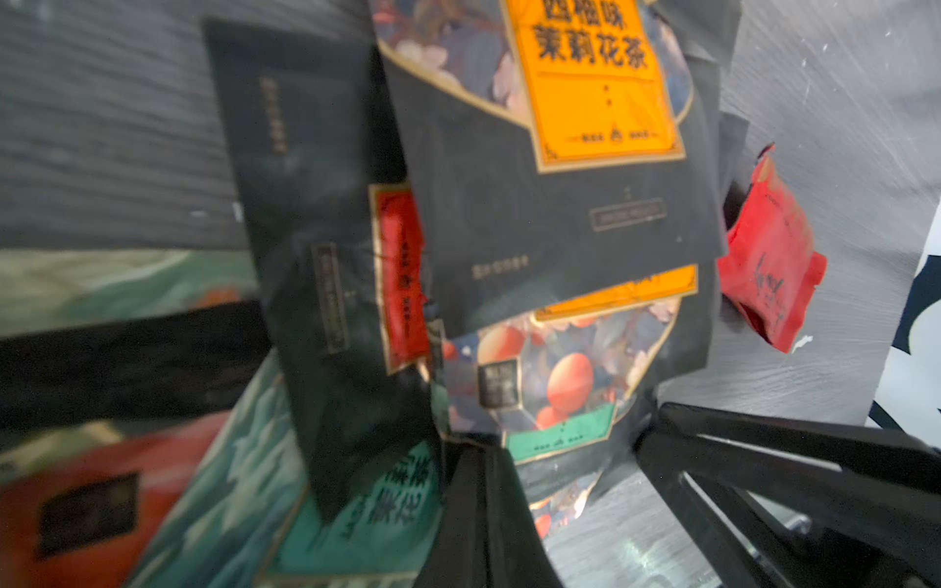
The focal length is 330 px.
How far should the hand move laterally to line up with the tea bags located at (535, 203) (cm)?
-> 1.2 centimeters right
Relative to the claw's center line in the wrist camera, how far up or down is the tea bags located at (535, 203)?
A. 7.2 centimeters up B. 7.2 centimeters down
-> A.
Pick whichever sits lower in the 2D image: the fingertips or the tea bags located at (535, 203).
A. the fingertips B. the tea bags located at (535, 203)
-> A.
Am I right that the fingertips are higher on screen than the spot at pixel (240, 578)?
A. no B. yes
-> B.
